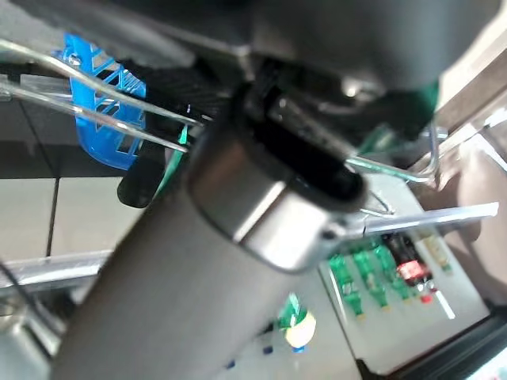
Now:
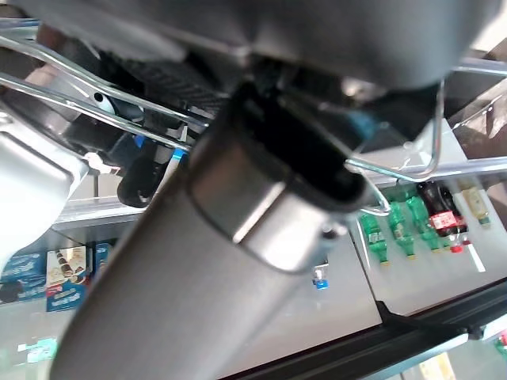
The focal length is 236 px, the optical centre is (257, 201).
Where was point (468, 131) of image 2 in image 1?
[419, 184]
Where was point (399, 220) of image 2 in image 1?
[369, 269]
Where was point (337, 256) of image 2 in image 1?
[313, 313]
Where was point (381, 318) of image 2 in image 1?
[362, 377]
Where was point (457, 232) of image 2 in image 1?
[424, 281]
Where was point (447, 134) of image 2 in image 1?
[403, 187]
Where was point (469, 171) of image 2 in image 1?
[426, 222]
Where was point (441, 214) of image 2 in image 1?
[407, 264]
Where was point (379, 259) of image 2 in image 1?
[355, 311]
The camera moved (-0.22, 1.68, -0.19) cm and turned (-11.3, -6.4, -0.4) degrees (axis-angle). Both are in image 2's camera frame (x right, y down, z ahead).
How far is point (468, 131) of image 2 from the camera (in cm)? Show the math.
Match in image 1: (419, 184)
Lens distortion: small
Without the rotation = (419, 184) rotated by (11.3, 6.4, 0.4) degrees = (469, 133)
Shift in y = 133 − 131 = 2 px, too small to triangulate
Depth by eye ≈ 129.9 cm
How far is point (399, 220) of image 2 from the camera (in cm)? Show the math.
Match in image 1: (369, 269)
Lens distortion: small
Without the rotation = (369, 269) rotated by (11.3, 6.4, 0.4) degrees = (398, 224)
Shift in y = 224 − 220 = 4 px, too small to triangulate
Depth by eye ≈ 88.4 cm
